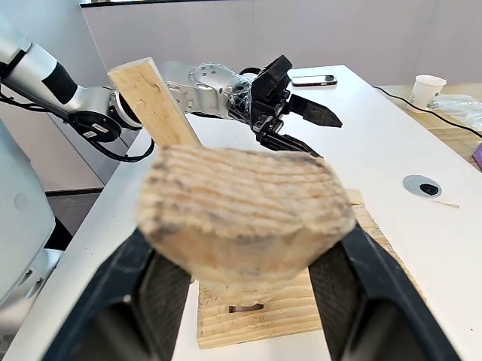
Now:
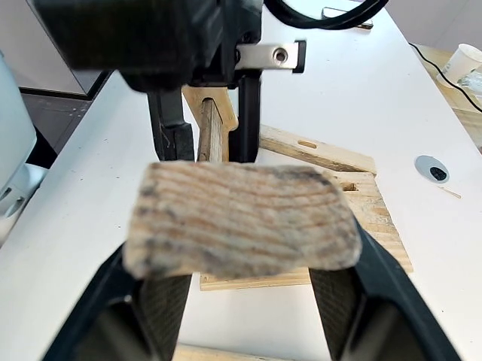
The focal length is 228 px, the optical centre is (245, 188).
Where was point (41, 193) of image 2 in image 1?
[57, 273]
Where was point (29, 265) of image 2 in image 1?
[44, 343]
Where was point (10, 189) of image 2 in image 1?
[31, 271]
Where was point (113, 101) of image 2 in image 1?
[122, 183]
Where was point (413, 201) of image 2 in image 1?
[410, 219]
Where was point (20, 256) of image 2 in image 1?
[36, 335]
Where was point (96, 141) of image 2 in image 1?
[107, 218]
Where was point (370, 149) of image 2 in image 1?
[356, 179]
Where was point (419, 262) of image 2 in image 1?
[432, 279]
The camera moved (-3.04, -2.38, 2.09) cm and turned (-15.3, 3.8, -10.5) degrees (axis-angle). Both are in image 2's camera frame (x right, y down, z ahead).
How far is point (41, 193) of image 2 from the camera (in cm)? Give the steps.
Same point in image 1: (57, 273)
Lens distortion: small
Corrected for the turn = (57, 273) rotated by (15.3, -3.8, 10.5) degrees = (32, 175)
Disparity in y = 175 − 193 = -18 px
Pixels from centre = 175 − 188 = -13 px
Depth = (focal length × move down − pixels from centre × move ahead) ÷ disparity = (228 × (-2.38) − (-13) × 2.09) ÷ (-18) = (-542.64 − (-27.17)) ÷ (-18) = -515.47 ÷ (-18) = 28.6 cm
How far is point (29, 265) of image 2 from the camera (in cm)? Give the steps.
Same point in image 1: (44, 343)
Lens distortion: small
Corrected for the turn = (44, 343) rotated by (15.3, -3.8, 10.5) degrees = (22, 237)
Disparity in y = 237 − 265 = -28 px
Pixels from centre = 237 − 188 = 49 px
Depth = (focal length × move down − pixels from centre × move ahead) ÷ disparity = (228 × (-2.38) − 49 × 2.09) ÷ (-28) = (-542.64 − 102.41) ÷ (-28) = -645.05 ÷ (-28) = 23.0 cm
